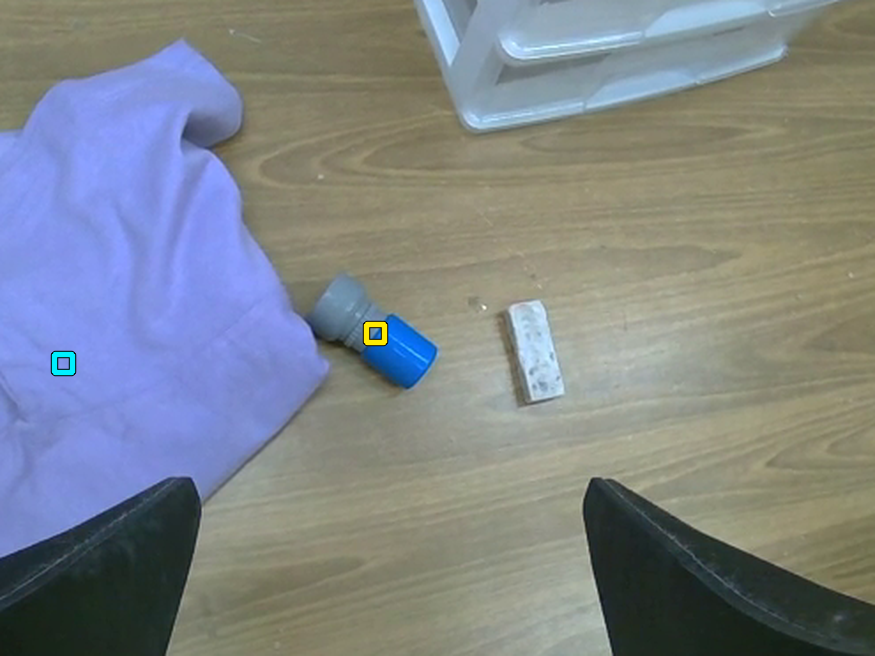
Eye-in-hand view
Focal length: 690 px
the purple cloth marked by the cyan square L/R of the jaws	left
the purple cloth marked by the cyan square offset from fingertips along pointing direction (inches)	5.1
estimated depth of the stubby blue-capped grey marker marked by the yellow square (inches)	13.5
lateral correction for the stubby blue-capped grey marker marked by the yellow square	left
